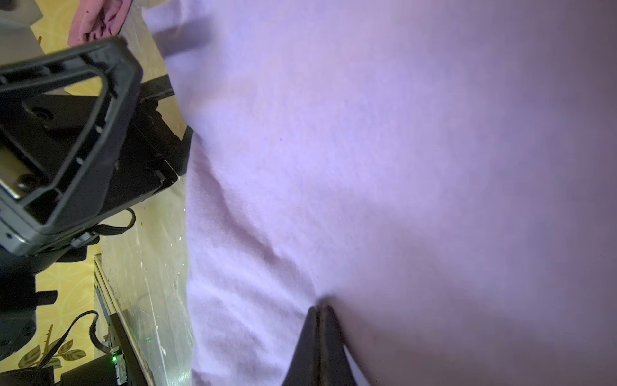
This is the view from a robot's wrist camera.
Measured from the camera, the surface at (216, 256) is 0.12 m away.
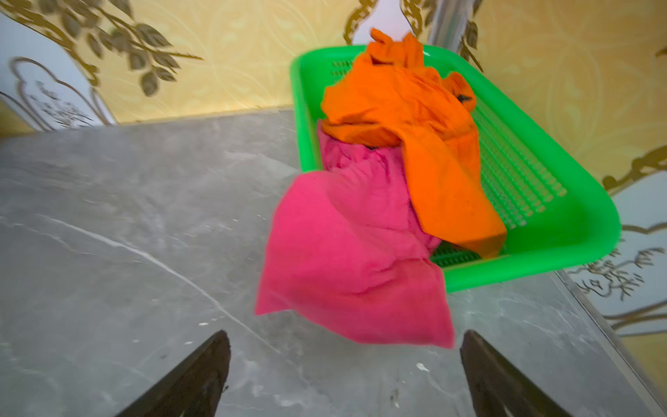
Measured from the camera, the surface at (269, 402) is 0.20 m away.
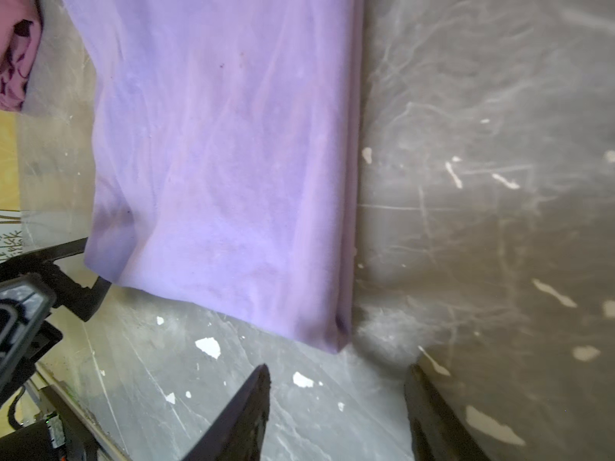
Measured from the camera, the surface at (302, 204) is 0.11 m away.
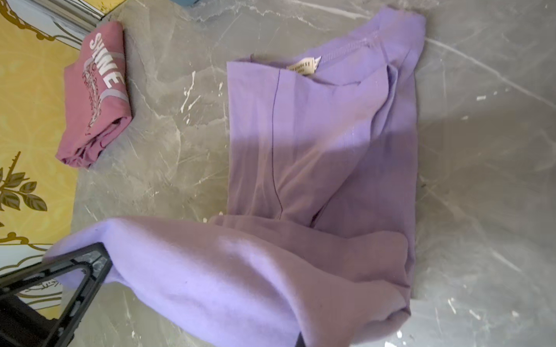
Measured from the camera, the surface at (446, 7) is 0.22 m away.
